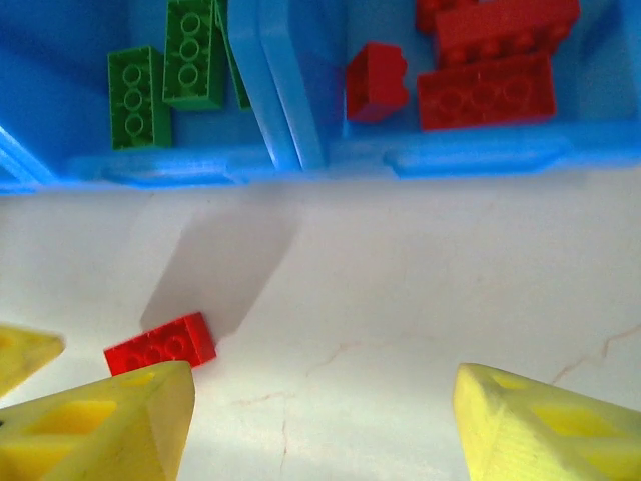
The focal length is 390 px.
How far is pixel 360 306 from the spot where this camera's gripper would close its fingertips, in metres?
0.143

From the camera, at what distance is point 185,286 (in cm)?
26.1

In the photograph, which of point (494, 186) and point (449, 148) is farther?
point (494, 186)

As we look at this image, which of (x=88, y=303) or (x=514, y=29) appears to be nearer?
(x=514, y=29)

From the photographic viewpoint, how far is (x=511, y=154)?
172 mm

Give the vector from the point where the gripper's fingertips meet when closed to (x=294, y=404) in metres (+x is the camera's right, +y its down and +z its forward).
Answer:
(-0.016, 0.067, 0.148)

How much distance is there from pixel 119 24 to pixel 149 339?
21.2cm

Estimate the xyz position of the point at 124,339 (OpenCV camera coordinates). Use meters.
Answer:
(-0.134, 0.068, 0.271)

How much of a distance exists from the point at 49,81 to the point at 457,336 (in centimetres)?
26.6

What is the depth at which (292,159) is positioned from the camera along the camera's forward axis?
0.600 ft

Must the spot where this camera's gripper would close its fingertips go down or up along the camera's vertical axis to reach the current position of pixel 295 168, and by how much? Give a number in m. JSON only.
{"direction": "up", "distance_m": 0.068}

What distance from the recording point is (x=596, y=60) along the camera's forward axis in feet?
0.635

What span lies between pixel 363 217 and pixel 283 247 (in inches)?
2.06

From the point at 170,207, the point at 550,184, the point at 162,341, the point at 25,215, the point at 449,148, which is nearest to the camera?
the point at 449,148

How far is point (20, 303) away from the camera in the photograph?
0.292 metres

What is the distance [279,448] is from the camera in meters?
0.243

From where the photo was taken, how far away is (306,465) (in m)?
0.239

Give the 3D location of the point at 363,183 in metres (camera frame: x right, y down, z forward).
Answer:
(0.027, -0.034, 0.237)

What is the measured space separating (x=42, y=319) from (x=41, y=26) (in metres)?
0.197

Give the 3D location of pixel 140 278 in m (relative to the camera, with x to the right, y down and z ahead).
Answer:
(-0.122, 0.026, 0.269)

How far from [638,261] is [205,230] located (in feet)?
0.813

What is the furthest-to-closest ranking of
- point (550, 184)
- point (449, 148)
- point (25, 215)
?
point (25, 215), point (550, 184), point (449, 148)

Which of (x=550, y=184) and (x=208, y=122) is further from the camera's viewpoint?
(x=208, y=122)

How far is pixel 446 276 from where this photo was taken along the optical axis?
0.735 ft

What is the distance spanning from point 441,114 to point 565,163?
0.065 m

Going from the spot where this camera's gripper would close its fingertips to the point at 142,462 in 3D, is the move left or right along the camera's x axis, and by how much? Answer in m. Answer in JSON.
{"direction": "left", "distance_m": 0.033}

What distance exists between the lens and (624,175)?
0.205m
